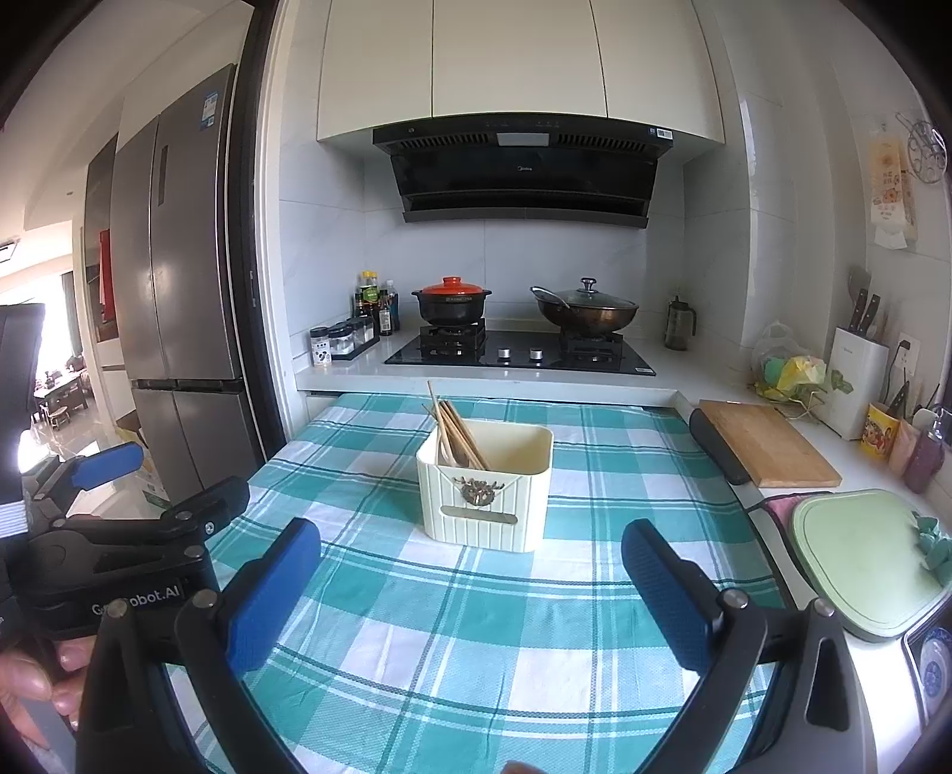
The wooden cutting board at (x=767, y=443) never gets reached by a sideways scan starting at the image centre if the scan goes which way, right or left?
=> Left
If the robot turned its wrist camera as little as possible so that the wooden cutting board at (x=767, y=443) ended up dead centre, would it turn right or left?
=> Right
